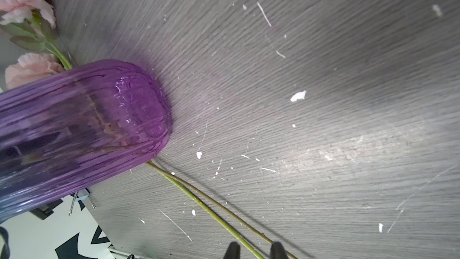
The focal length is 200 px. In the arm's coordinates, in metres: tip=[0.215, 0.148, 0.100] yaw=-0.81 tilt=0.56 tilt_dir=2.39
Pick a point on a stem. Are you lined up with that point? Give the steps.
Stem: at (163, 173)
Spot straight below the gripper: (314, 155)
Error right in the image ≈ -0.197 m
Error up in the image ≈ -0.088 m
Image right, in the arm's axes = (cos(yaw), sin(yaw)) = (cos(-0.81), sin(-0.81)) = (0.689, -0.724)
Image up, in the arm's axes = (-sin(yaw), cos(yaw)) = (0.724, 0.689)
Move = error right * image right + error up * image up = -0.197 * (0.689, -0.724) + (-0.088) * (0.724, 0.689) = (-0.199, 0.082) m
Target = tip + move = (0.215, 0.148) + (-0.199, 0.082) = (0.016, 0.230) m
Length of the move = sqrt((-0.199)^2 + 0.082^2) = 0.215 m
Lined up (within 0.02 m)? 0.215 >= 0.02, so no
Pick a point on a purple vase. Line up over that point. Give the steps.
Purple vase: at (80, 125)
Spot straight below the gripper: (314, 155)
Error right in the image ≈ -0.180 m
Error up in the image ≈ 0.014 m
Image right, in the arm's axes = (cos(yaw), sin(yaw)) = (cos(-0.81), sin(-0.81)) = (0.689, -0.724)
Image up, in the arm's axes = (-sin(yaw), cos(yaw)) = (0.724, 0.689)
Move = error right * image right + error up * image up = -0.180 * (0.689, -0.724) + 0.014 * (0.724, 0.689) = (-0.114, 0.140) m
Target = tip + move = (0.215, 0.148) + (-0.114, 0.140) = (0.101, 0.288) m
Length of the move = sqrt((-0.114)^2 + 0.140^2) = 0.181 m
Lined up before moving (within 0.02 m)? 0.181 >= 0.02, so no
